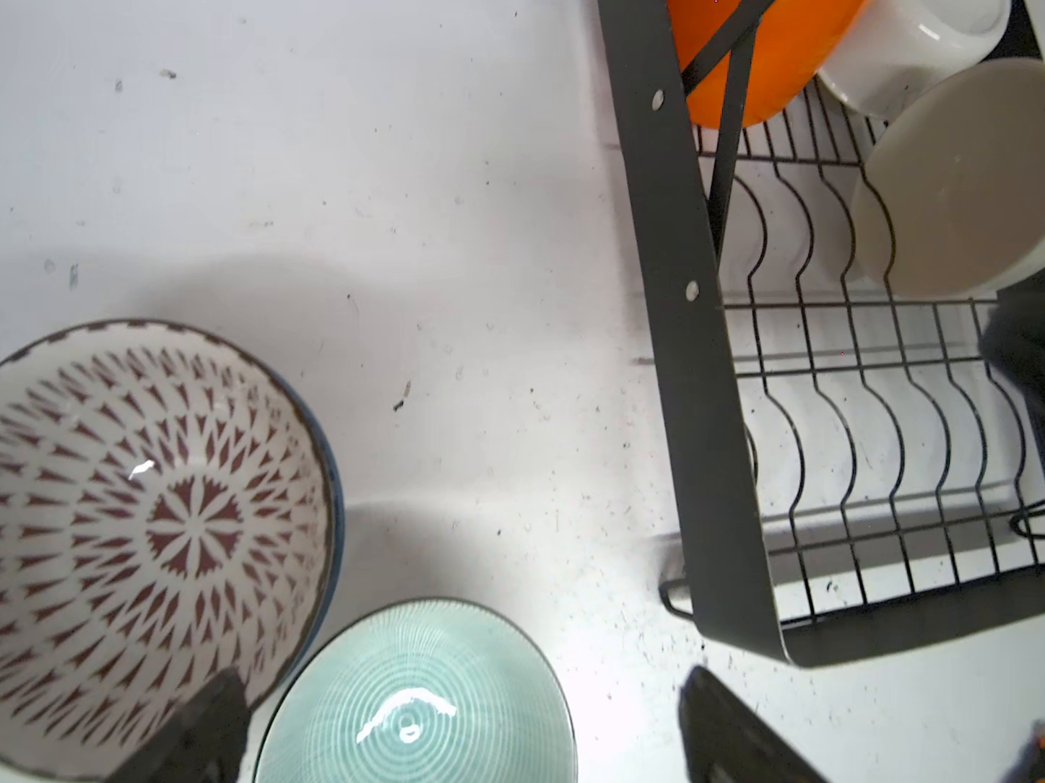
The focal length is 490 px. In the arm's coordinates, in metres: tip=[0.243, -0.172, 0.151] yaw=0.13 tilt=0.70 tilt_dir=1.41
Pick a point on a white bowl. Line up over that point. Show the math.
White bowl: at (994, 167)
Going straight down, the gripper lands at: (397, 610)
Gap right in the image ≈ 0.311 m
Gap up in the image ≈ 0.200 m
Image right, in the arm's axes = (cos(yaw), sin(yaw)) = (cos(0.13), sin(0.13)) = (0.992, 0.130)
Image up, in the arm's axes = (-sin(yaw), cos(yaw)) = (-0.130, 0.992)
Move = gap right * image right + gap up * image up = 0.311 * (0.992, 0.130) + 0.200 * (-0.130, 0.992) = (0.283, 0.239) m
Goal = tip + move = (0.243, -0.172) + (0.283, 0.239) = (0.526, 0.067) m
Distance to move = sqrt(0.283^2 + 0.239^2) = 0.370 m
Lined up already (within 0.02 m)? 0.370 >= 0.02, so no
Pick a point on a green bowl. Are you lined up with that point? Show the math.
Green bowl: at (417, 751)
Going straight down, the gripper lands at: (397, 610)
Gap right in the image ≈ 0.017 m
Gap up in the image ≈ -0.064 m
Image right, in the arm's axes = (cos(yaw), sin(yaw)) = (cos(0.13), sin(0.13)) = (0.992, 0.130)
Image up, in the arm's axes = (-sin(yaw), cos(yaw)) = (-0.130, 0.992)
Move = gap right * image right + gap up * image up = 0.017 * (0.992, 0.130) + (-0.064) * (-0.130, 0.992) = (0.025, -0.061) m
Goal = tip + move = (0.243, -0.172) + (0.025, -0.061) = (0.268, -0.233) m
Distance to move = sqrt(0.025^2 + (-0.061)^2) = 0.066 m
Lined up (within 0.02 m)? 0.066 >= 0.02, so no
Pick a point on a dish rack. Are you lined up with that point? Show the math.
Dish rack: at (874, 478)
Going straight down, the gripper lands at: (397, 610)
Gap right in the image ≈ 0.299 m
Gap up in the image ≈ 0.052 m
Image right, in the arm's axes = (cos(yaw), sin(yaw)) = (cos(0.13), sin(0.13)) = (0.992, 0.130)
Image up, in the arm's axes = (-sin(yaw), cos(yaw)) = (-0.130, 0.992)
Move = gap right * image right + gap up * image up = 0.299 * (0.992, 0.130) + 0.052 * (-0.130, 0.992) = (0.290, 0.090) m
Goal = tip + move = (0.243, -0.172) + (0.290, 0.090) = (0.533, -0.082) m
Distance to move = sqrt(0.290^2 + 0.090^2) = 0.304 m
Lined up (within 0.02 m)? 0.304 >= 0.02, so no
